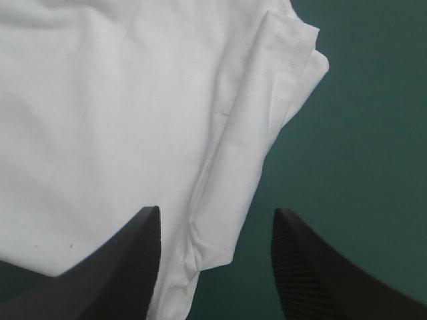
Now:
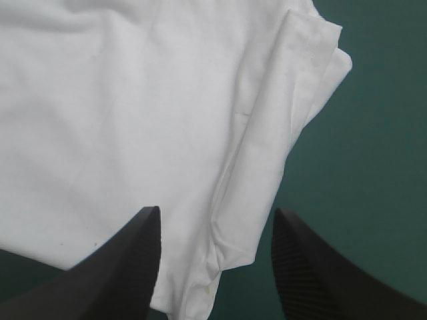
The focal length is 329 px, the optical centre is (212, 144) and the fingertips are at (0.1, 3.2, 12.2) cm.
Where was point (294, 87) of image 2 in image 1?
[272, 88]
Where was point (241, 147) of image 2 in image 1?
[220, 147]
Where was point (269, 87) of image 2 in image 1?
[247, 87]
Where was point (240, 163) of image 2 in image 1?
[219, 162]
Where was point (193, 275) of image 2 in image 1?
[171, 276]
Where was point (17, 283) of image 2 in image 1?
out of view
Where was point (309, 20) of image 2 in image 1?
[287, 21]
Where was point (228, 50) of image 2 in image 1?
[208, 50]
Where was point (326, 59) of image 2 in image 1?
[304, 60]
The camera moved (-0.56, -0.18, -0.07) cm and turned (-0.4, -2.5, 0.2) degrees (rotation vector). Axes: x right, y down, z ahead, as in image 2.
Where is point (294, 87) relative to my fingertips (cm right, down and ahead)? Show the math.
Match in image 1: (272, 88)
Lens distortion: small
Corrected for the turn = (272, 88) rotated by (0.4, 2.5, -0.2) degrees = (287, 85)
Disparity in x = 287 − 294 = -7 px, too small to triangulate
Estimated depth ≈ 26.4 cm
Right of the camera = (x − centre x) × depth / focal length = (294 − 212) × 26.4 / 329 = 6.6 cm
Down from the camera = (y − centre y) × depth / focal length = (87 − 144) × 26.4 / 329 = -4.6 cm
Offset = (right, down, depth) − fingertips = (6.6, -4.6, 26.4) − (0.1, 3.2, 12.2) = (6.5, -7.8, 14.2) cm
If I closed now, would that point be between the fingertips? no
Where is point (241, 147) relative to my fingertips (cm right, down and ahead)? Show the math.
Match in image 1: (220, 147)
Lens distortion: small
Corrected for the turn = (220, 147) rotated by (0.4, 2.5, -0.2) degrees = (234, 145)
Disparity in x = 234 − 241 = -7 px, too small to triangulate
Estimated depth ≈ 27.2 cm
Right of the camera = (x − centre x) × depth / focal length = (241 − 212) × 27.2 / 329 = 2.4 cm
Down from the camera = (y − centre y) × depth / focal length = (147 − 144) × 27.2 / 329 = 0.2 cm
Offset = (right, down, depth) − fingertips = (2.4, 0.2, 27.2) − (0.1, 3.2, 12.2) = (2.3, -3.0, 15.0) cm
If I closed now, would that point be between the fingertips? no
